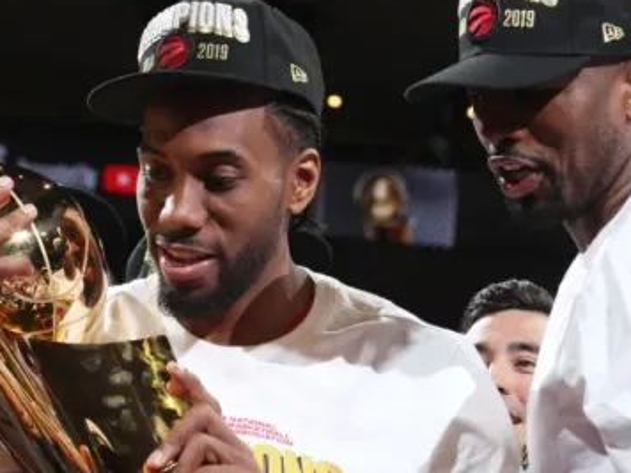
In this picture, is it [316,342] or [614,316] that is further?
[316,342]

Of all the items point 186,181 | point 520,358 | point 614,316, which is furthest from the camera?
point 520,358

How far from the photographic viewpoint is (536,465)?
1.35 meters

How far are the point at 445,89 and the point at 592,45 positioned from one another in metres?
0.15

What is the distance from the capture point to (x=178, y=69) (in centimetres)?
159

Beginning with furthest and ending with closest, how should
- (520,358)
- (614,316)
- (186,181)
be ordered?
(520,358)
(186,181)
(614,316)

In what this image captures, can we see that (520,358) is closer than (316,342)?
No

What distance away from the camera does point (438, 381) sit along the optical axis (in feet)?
5.33

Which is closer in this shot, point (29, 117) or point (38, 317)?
point (38, 317)

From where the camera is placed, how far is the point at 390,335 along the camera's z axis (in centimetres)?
166

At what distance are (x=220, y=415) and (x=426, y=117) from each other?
3.74 ft

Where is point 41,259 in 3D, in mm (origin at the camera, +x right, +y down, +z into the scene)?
(-256, 22, 1394)

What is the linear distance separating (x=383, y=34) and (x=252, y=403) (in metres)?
0.95

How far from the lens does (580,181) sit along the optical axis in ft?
4.69

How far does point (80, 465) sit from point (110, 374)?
0.30 ft

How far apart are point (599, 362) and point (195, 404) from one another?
41 centimetres

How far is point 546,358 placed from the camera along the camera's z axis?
1.35 meters

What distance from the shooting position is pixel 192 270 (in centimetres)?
159

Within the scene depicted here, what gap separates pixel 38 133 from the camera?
2.54 m

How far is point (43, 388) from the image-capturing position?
142 cm

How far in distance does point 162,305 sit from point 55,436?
0.26 m

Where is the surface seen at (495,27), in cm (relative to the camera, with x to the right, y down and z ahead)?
(18, -20, 146)

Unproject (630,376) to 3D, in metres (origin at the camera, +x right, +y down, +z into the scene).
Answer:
(0.26, 0.12, 1.24)
